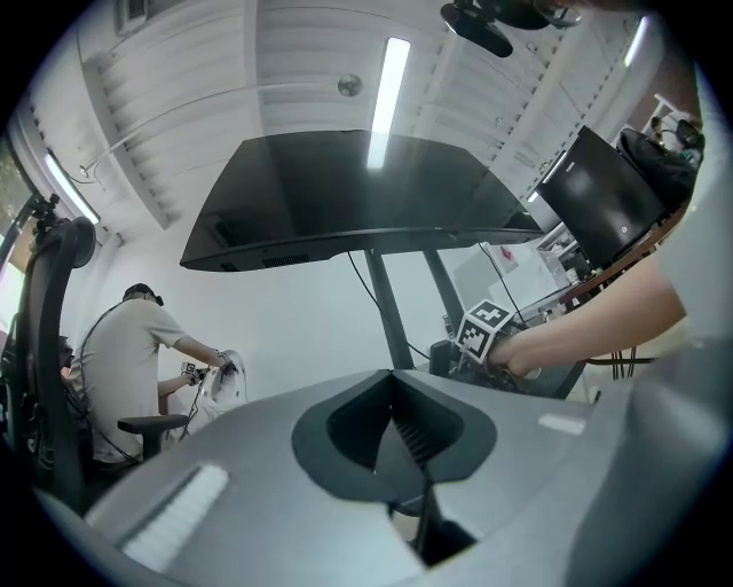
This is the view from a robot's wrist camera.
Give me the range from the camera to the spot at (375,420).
Approx. 0.087 m
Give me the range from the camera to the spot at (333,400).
Approx. 0.070 m
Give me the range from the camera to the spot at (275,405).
Approx. 0.064 m
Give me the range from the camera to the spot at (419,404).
Approx. 0.076 m
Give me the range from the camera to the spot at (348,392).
Approx. 0.077 m
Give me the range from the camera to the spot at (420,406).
Approx. 0.075 m
